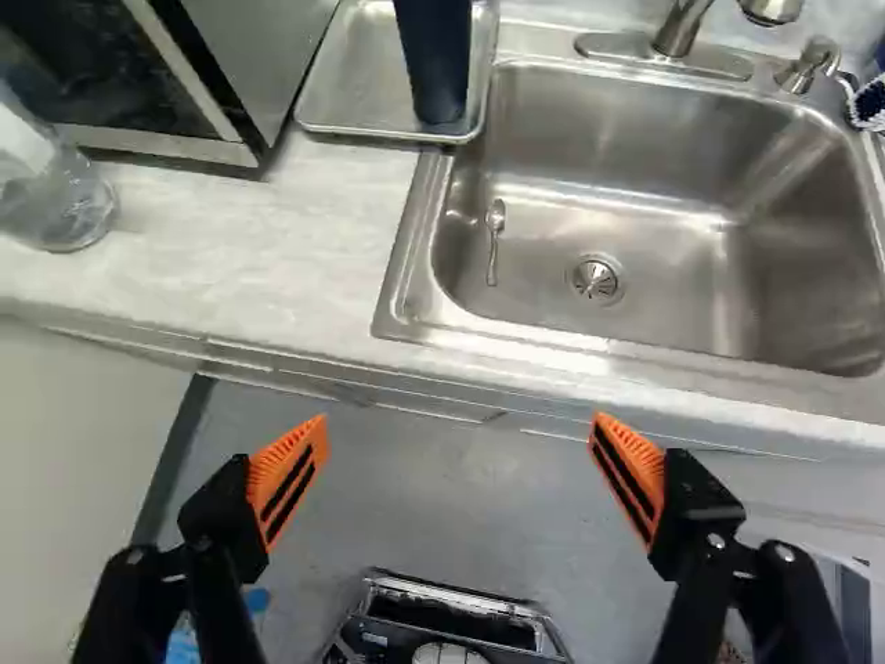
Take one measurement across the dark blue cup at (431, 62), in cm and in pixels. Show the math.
Physical size: about 6.6 cm
Endpoints: (407, 62), (468, 62)
Apparent size = 468 - 407 = 61 px
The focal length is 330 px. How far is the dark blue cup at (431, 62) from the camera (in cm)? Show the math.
Depth = focal length * physical size / apparent size = 330 * 6.6 / 61 = 35.7 cm
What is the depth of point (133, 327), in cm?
37.4
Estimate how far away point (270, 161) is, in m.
0.422
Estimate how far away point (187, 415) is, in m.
1.061
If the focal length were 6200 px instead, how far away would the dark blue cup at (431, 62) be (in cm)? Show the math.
Depth = focal length * physical size / apparent size = 6200 * 6.6 / 61 = 670.8 cm
